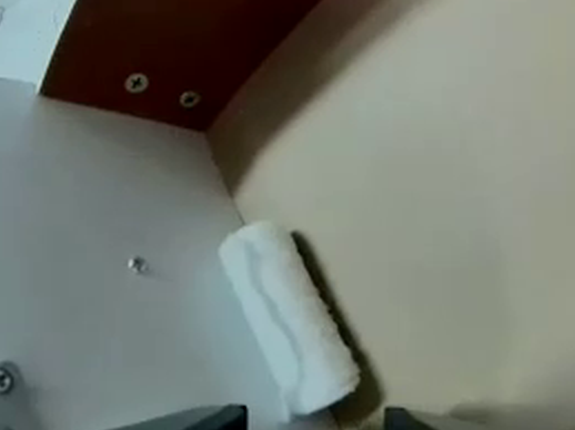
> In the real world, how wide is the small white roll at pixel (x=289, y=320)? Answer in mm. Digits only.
32
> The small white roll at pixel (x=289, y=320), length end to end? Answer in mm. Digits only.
81
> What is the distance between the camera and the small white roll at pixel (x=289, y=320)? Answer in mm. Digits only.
135
